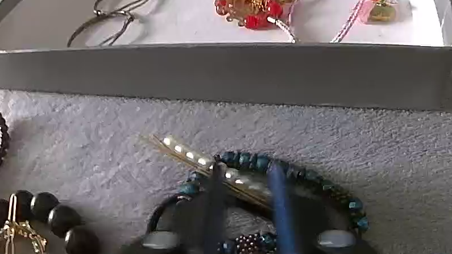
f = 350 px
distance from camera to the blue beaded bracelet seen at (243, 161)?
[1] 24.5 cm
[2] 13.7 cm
2
